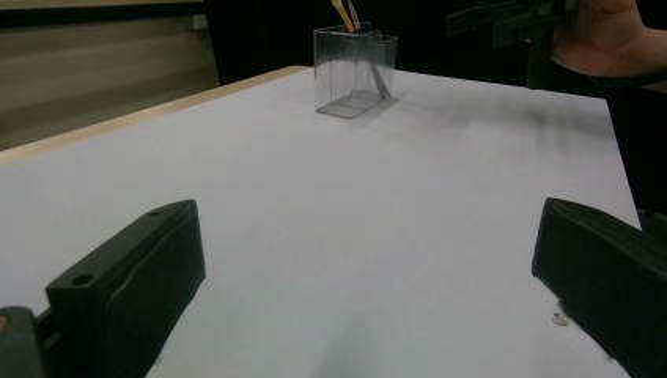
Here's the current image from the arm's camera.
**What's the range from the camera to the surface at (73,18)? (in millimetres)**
931 millimetres.

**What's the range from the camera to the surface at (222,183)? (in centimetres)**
30.0 centimetres.

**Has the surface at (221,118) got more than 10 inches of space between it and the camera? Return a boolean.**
True

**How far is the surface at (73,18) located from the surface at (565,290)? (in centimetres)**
125.0 centimetres.

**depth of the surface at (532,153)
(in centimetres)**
36.9 centimetres.

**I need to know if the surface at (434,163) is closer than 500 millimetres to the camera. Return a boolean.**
True

